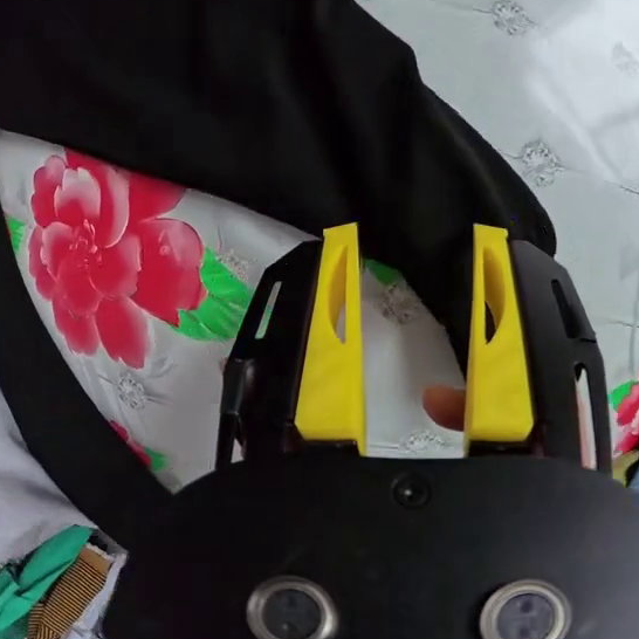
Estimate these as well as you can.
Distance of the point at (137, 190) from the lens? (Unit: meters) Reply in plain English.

From where the picture was taken, the point at (137, 190) is about 0.230 meters away.

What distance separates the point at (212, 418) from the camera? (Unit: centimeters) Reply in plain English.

The point at (212, 418) appears at a camera distance of 27.1 centimeters.

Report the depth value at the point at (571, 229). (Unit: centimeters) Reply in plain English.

The depth of the point at (571, 229) is 19.0 centimeters.

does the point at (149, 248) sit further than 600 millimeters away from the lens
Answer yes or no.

No.

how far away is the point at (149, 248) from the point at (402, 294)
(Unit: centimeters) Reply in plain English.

The distance from the point at (402, 294) to the point at (149, 248) is 19.3 centimeters.

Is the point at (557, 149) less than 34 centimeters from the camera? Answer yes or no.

Yes.

